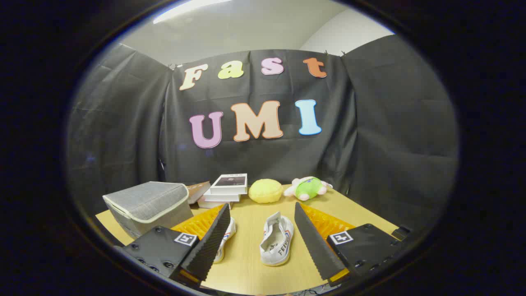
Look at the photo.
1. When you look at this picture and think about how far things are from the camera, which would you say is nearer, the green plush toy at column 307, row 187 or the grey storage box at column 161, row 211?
The grey storage box is nearer the lens.
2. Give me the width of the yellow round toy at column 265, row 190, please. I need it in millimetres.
The yellow round toy at column 265, row 190: about 162 mm.
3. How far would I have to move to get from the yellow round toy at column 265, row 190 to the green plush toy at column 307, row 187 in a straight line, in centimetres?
Best guess: 19.2 cm.
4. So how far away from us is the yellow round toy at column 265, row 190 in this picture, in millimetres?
Approximately 597 mm.
